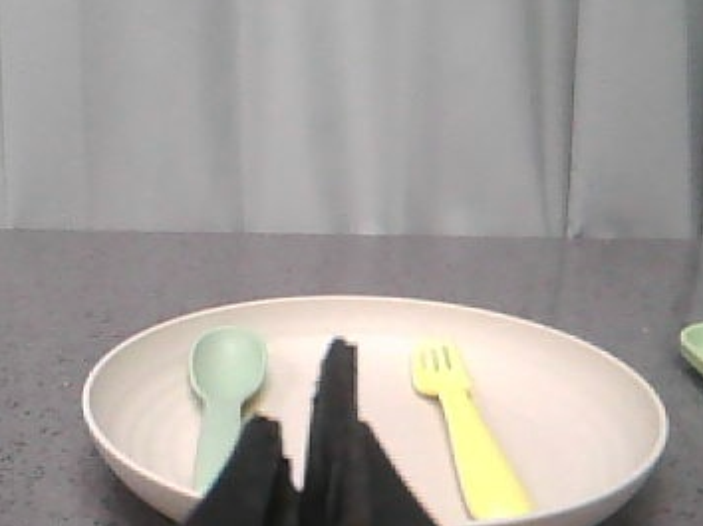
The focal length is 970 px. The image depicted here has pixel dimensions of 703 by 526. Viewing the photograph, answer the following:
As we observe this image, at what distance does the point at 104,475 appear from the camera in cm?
37.2

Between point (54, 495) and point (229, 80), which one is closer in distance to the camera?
point (54, 495)

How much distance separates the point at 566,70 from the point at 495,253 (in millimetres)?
152

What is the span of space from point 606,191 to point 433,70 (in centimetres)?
16.7

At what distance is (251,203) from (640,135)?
12.03 inches

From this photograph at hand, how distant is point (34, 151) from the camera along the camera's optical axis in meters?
0.74

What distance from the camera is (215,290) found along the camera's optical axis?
0.61 m

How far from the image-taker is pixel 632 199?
0.78m

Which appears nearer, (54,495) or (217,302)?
(54,495)

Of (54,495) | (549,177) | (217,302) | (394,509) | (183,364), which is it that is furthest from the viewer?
(549,177)

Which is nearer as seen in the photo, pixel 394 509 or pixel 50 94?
pixel 394 509

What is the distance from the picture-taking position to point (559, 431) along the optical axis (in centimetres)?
41.1

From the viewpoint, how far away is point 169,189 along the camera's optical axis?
0.75 metres

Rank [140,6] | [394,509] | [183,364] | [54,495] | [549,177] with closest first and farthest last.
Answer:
[394,509] < [54,495] < [183,364] < [140,6] < [549,177]

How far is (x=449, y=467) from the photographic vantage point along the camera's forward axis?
0.38 metres

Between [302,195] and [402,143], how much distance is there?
0.09m

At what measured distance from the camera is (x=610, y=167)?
76.7cm

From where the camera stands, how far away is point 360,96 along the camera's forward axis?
2.444 feet

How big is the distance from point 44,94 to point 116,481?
1.440 ft

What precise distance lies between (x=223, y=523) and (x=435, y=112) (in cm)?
68.2

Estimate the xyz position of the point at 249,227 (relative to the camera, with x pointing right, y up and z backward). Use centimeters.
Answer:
(-8.1, 2.8, -76.7)

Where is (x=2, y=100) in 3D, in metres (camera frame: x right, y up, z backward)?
(-0.262, 0.122, -0.726)

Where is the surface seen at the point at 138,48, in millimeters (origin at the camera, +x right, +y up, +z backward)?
(-159, 160, -723)
